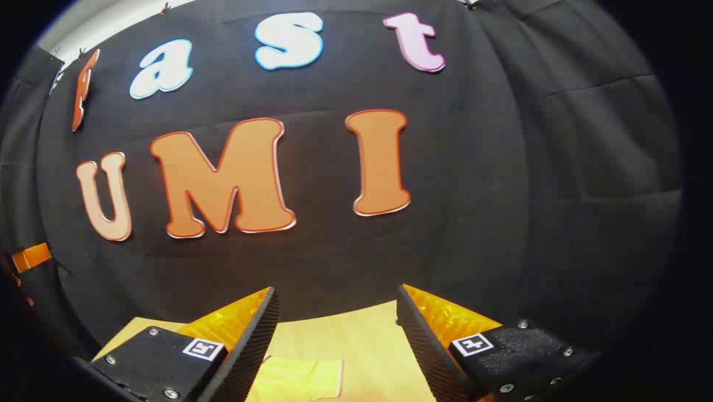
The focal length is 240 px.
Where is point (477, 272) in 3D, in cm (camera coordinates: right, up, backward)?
(42.3, -28.1, -70.8)

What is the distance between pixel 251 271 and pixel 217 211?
209mm

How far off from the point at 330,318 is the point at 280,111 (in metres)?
0.719

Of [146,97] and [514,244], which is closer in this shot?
[146,97]

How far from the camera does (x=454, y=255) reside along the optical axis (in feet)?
2.345

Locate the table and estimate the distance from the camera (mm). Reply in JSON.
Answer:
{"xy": [366, 357], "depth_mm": 467}

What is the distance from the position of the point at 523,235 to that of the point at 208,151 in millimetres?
1012

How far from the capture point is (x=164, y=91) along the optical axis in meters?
0.427

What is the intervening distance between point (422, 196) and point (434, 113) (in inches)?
11.60

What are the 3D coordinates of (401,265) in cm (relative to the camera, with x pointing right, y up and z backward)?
(14.3, -23.0, -70.8)

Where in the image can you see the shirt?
(293, 394)

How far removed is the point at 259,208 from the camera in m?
0.548

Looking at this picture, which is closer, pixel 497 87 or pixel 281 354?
pixel 281 354

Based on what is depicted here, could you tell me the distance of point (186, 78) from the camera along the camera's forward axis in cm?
44.7

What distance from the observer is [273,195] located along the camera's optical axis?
555mm

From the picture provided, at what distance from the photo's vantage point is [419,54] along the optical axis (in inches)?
24.73

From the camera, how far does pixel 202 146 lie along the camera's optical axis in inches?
19.16

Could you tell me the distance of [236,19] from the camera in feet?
1.461
